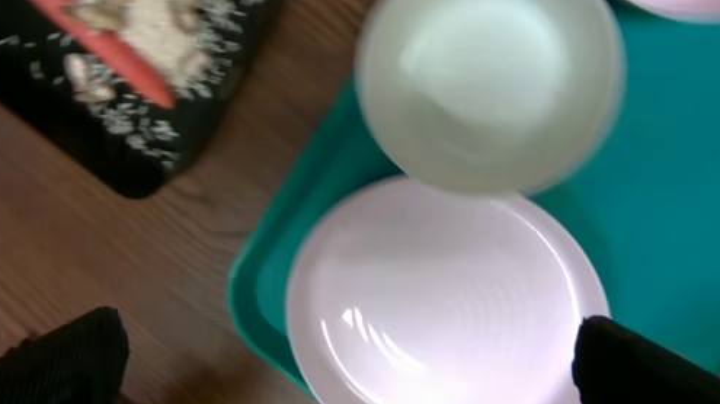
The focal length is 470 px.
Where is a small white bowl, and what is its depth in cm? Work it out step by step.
Pixel: (445, 305)
Opposite edges: (285, 302), (605, 302)
Size in pixels = 605 - 285 = 320 px
Actual size ≈ 18.3 cm
Depth = focal length · actual size / size in pixels = 470 · 18.3 / 320 = 26.9 cm
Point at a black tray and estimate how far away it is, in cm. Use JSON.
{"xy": [198, 124], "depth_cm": 30.8}
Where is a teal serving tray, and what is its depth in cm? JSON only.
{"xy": [700, 198], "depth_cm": 25.2}
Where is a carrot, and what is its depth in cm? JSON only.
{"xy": [105, 38], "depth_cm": 29.3}
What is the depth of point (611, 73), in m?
0.21
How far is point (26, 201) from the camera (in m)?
0.36
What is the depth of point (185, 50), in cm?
29.8
